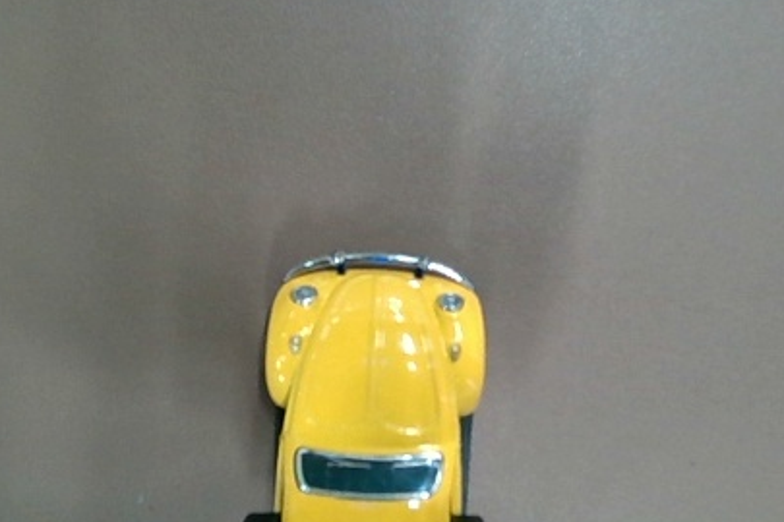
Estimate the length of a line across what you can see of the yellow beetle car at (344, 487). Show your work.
Physical span ≈ 3.8 cm
Edge pixels: (275, 487), (463, 487)
Span in the image = 463 − 275 = 188 px
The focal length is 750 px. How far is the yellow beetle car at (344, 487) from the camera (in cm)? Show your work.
Distance from the camera = focal length × physical span ÷ span in the image = 750 × 3.8 ÷ 188 = 15.2 cm
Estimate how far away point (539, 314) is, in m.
0.177
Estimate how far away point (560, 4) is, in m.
0.165
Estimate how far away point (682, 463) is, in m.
0.185
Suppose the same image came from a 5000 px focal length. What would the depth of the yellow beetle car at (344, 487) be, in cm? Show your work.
Distance from the camera = focal length × physical span ÷ span in the image = 5000 × 3.8 ÷ 188 = 101.1 cm
